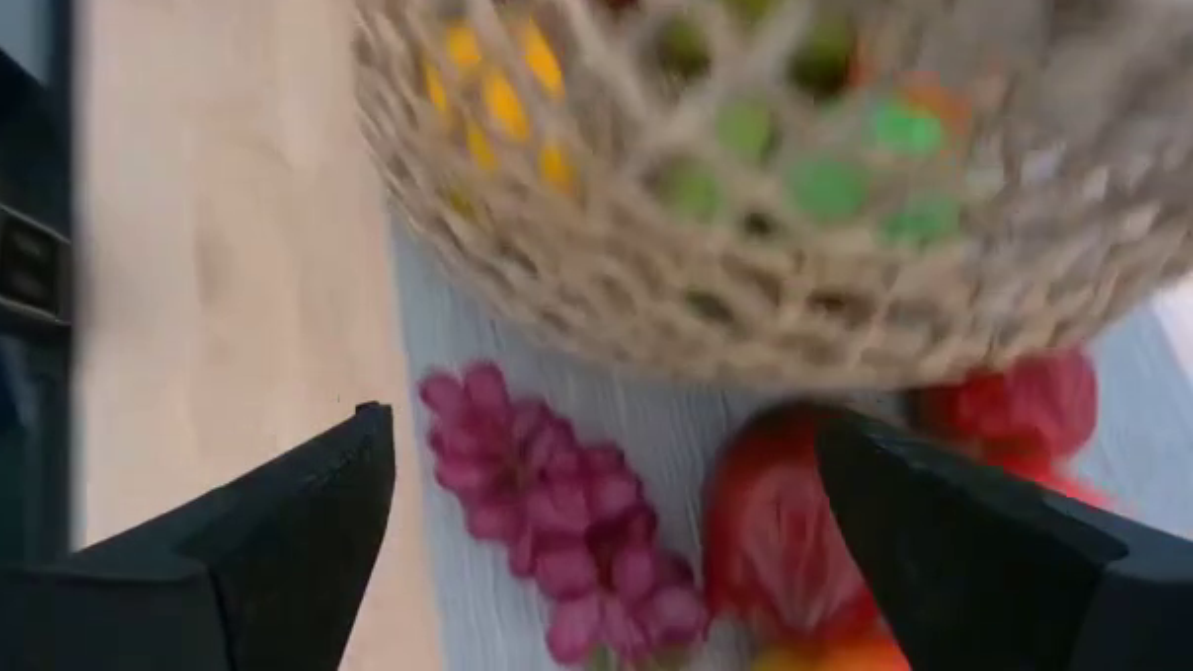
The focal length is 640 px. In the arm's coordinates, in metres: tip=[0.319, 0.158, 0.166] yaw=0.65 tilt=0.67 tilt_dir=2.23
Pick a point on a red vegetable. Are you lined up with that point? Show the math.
Red vegetable: pixel (1020, 411)
Where the gripper would land if lowered straight down: (589, 480)
Offset right in the picture ≈ 0.165 m
Offset up in the picture ≈ 0.025 m
Picture right, in the arm's axes = (cos(yaw), sin(yaw)) = (cos(0.65), sin(0.65)) = (0.796, 0.605)
Picture up, in the arm's axes = (-sin(yaw), cos(yaw)) = (-0.605, 0.796)
Move = offset right × picture right + offset up × picture up = 0.165 × (0.796, 0.605) + 0.025 × (-0.605, 0.796) = (0.116, 0.120) m
Target = tip + move = (0.319, 0.158) + (0.116, 0.120) = (0.435, 0.278) m
Distance to move = √(0.116² + 0.120²) = 0.167 m
Lined up (within 0.02 m)? 0.167 ≥ 0.02, so no
